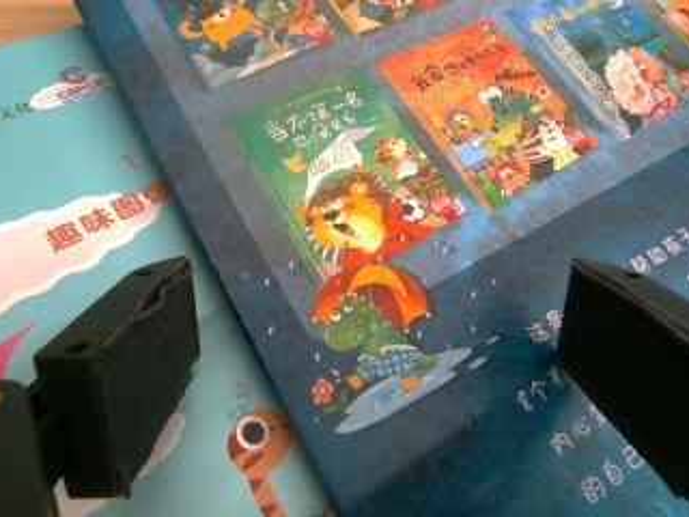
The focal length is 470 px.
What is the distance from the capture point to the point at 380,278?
0.107 meters

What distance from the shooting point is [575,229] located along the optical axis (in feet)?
0.346

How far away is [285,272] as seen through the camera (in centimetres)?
10.7

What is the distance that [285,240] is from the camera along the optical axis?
0.109 meters

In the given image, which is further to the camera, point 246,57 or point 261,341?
point 246,57

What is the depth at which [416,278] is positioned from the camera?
10.5cm

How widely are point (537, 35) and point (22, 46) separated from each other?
0.151 metres

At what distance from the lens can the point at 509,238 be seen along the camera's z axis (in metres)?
0.103

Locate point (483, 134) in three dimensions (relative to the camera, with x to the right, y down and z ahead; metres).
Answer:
(0.037, -0.033, 0.126)

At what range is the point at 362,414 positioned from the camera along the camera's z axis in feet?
0.316

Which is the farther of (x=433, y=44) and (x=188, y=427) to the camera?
(x=433, y=44)

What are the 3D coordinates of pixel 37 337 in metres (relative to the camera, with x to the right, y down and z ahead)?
(-0.064, 0.016, 0.095)

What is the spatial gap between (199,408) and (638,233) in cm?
10.4

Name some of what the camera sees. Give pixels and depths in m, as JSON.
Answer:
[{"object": "light teal book", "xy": [13, 216], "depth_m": 0.107}]

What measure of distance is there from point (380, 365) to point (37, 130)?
0.105 m

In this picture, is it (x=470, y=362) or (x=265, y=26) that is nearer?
(x=470, y=362)

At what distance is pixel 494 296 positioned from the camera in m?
0.098

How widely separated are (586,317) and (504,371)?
1.8 cm
